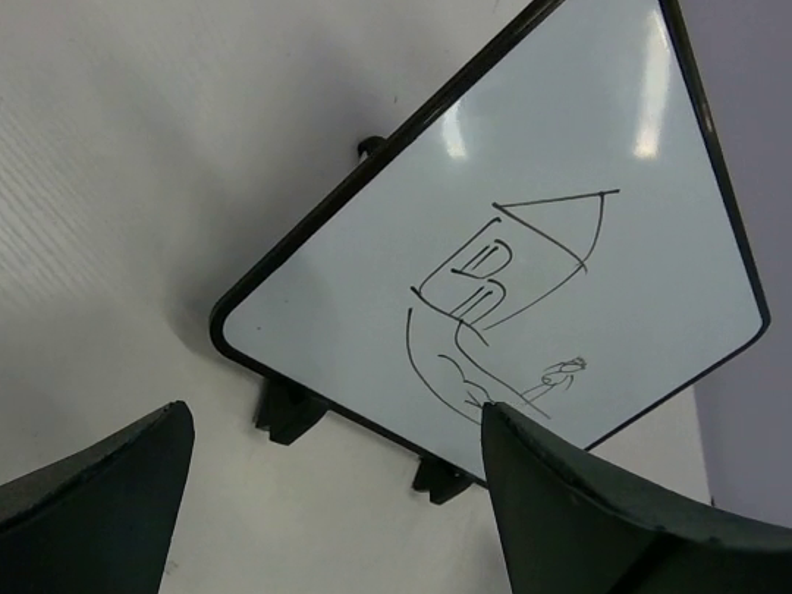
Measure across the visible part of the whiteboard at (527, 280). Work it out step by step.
Actual size ≈ 20.7 cm
Opposite edges: (372, 427), (707, 111)
Size in the image = √((707 − 372)² + (427 − 111)²) = 461 px
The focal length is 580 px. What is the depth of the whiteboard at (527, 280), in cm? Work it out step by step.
Distance = focal length × actual size / size in the image = 580 × 20.7 / 461 = 26.0 cm
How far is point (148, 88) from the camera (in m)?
0.227
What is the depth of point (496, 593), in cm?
49.3
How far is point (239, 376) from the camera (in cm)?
27.9
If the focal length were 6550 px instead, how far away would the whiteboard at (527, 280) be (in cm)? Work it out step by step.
Distance = focal length × actual size / size in the image = 6550 × 20.7 / 461 = 294.1 cm
